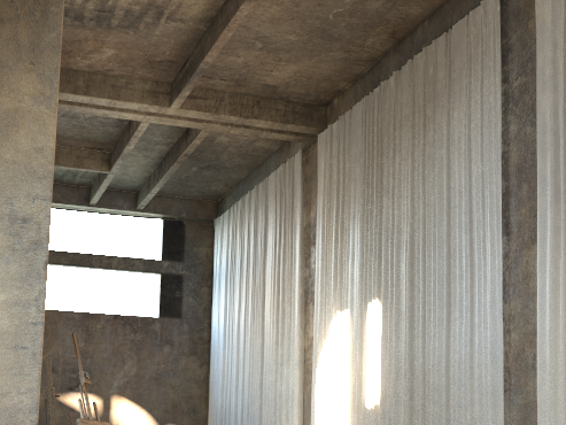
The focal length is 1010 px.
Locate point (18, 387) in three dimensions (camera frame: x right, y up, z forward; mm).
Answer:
(-1620, -1071, 6080)

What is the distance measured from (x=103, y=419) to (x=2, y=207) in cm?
2408

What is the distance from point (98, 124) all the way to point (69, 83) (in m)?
3.49

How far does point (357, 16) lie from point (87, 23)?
5.04m

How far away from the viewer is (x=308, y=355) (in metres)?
22.7

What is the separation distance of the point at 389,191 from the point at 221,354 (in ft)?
37.6

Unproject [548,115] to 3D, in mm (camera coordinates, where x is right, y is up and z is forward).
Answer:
(3681, 1328, 14319)

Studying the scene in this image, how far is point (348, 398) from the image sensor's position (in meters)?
19.8

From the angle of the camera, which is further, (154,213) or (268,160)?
(154,213)

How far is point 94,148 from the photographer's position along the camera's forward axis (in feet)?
87.7

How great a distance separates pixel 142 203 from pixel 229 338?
4908 mm

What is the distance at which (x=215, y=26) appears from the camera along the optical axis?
18.8 metres

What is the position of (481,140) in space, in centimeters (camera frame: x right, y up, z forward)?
(309, 110, 1600)

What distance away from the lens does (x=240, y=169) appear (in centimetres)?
2826

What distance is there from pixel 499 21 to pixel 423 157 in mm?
2886

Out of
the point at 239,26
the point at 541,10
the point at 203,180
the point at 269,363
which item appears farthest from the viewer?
the point at 203,180

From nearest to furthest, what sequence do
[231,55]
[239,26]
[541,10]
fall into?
[541,10]
[239,26]
[231,55]

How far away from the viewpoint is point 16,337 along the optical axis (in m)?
6.15

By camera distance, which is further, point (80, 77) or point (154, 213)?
point (154, 213)

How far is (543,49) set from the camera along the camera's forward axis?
14.7 m

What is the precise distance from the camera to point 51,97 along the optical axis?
6.57 meters

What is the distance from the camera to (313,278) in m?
22.9

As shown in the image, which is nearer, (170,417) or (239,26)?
(239,26)
